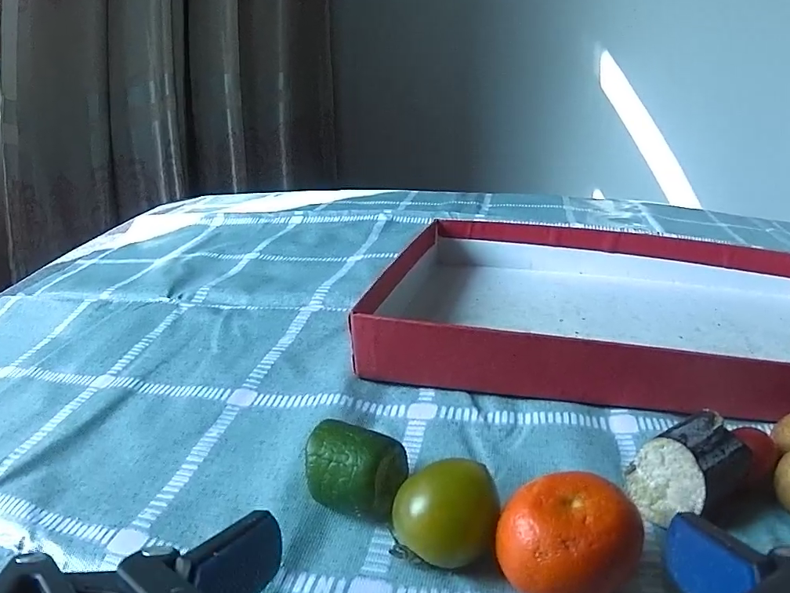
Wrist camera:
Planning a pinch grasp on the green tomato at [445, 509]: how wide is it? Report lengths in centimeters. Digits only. 3.2
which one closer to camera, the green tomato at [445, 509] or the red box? green tomato
